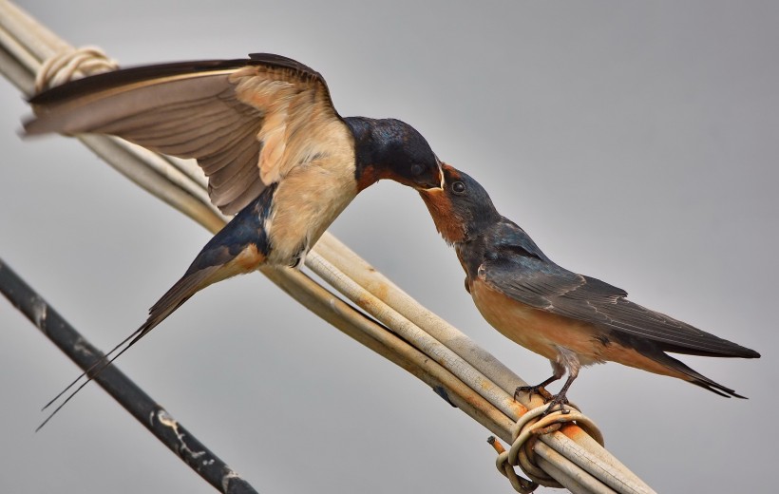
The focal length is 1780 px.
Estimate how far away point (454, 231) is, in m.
0.73
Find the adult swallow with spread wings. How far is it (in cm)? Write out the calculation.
Location: (244, 151)
Endpoints: (30, 103), (438, 185)
Size in pixels = sqrt((438 - 30)^2 + (185 - 103)^2) = 416 px
True size ≈ 16.0 cm
Depth = focal length * true size / size in pixels = 1780 * 16.0 / 416 = 68.5 cm
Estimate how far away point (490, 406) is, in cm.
64.3
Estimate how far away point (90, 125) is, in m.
0.62
